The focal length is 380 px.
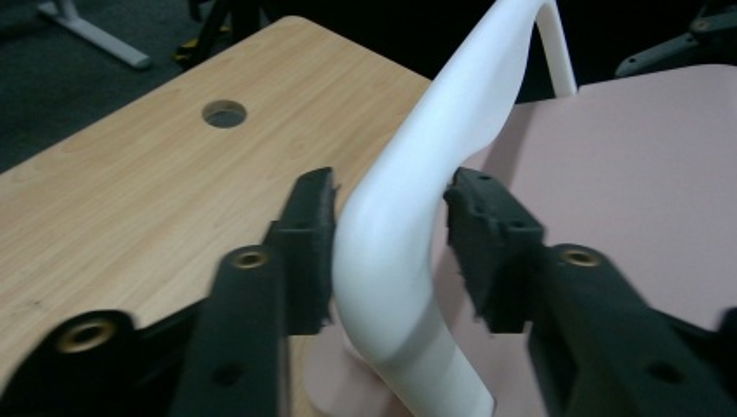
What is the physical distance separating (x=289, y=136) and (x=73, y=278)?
24.2cm

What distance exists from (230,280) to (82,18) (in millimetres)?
1933

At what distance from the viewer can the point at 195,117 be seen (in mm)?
422

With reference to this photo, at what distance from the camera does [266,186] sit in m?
0.384

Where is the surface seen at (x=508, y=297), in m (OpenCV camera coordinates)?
(0.031, 0.020, 0.082)

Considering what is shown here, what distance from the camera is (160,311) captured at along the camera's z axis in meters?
0.292

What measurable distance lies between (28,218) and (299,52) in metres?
0.369

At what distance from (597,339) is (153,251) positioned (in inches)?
13.47

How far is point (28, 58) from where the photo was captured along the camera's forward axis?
4.242 ft

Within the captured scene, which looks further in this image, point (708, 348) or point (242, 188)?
point (242, 188)

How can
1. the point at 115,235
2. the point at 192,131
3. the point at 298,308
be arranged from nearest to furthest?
1. the point at 298,308
2. the point at 115,235
3. the point at 192,131

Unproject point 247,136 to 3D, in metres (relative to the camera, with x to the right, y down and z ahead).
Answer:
(-0.133, -0.080, 0.420)

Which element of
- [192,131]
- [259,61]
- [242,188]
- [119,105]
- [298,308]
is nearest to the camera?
[298,308]

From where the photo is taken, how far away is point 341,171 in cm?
41.9

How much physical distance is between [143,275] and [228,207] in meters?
0.093

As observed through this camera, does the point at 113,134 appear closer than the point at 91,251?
No

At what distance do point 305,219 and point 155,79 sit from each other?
61.10 inches

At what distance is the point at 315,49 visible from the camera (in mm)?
547

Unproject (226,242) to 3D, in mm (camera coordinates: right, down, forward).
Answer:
(-126, 31, 339)

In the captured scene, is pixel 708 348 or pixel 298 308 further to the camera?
pixel 298 308

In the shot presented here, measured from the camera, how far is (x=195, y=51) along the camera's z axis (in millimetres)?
1332

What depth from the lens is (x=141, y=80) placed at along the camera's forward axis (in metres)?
1.341

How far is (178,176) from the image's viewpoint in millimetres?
370
